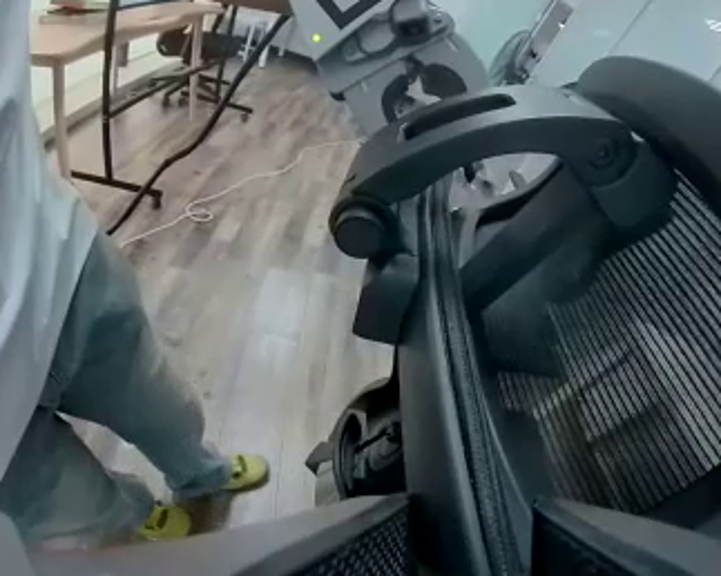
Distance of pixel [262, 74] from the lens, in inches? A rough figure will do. 137 inches.
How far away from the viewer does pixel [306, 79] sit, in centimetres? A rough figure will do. 382 centimetres.
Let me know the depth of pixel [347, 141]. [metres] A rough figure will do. 2.88 metres.
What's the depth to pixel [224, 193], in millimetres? 1886 millimetres.
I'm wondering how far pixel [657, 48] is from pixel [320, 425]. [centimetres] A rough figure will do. 289 centimetres.
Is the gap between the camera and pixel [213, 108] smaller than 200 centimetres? No.
